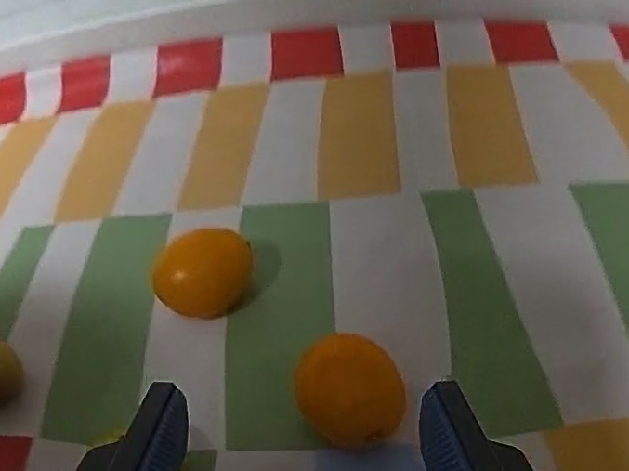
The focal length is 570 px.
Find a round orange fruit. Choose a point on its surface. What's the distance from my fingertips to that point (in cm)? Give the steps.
Where the fingertips would meet: pixel (308, 399), depth ≈ 12.9 cm
Round orange fruit: pixel (203, 270), depth ≈ 19.8 cm
Forward = object depth − fingertip depth = 19.8 − 12.9 = 6.9 cm
Right of the fingertips ≈ -3.6 cm
Down from the fingertips ≈ -2.6 cm
Distance = √(forward² + right² + down²) = √(6.9² + (-3.6)² + (-2.6)²) = 8.2 cm
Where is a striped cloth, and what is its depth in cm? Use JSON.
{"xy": [555, 216], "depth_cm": 22.5}
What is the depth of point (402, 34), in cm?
33.1
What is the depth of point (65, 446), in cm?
17.9
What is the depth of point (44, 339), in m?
0.21
